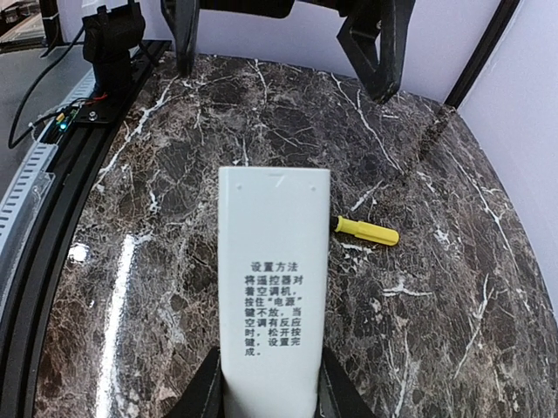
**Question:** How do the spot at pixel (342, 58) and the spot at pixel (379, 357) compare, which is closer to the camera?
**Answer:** the spot at pixel (379, 357)

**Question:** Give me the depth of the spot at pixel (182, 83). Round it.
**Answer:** 0.47 meters

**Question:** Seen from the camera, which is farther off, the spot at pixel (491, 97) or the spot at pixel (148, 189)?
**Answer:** the spot at pixel (491, 97)

